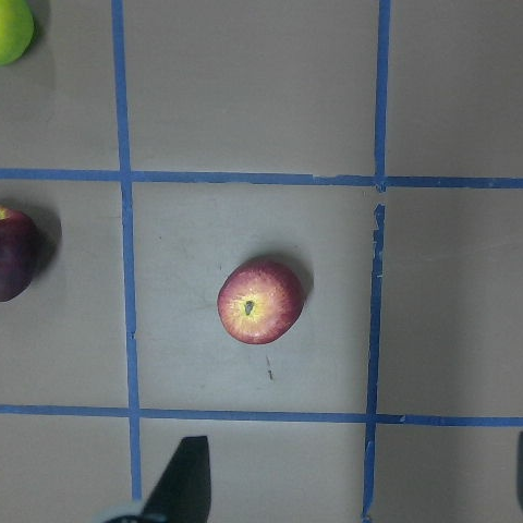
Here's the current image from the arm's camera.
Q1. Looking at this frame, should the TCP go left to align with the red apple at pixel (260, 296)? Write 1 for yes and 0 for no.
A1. 1

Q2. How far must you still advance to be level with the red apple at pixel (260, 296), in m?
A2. 0.271

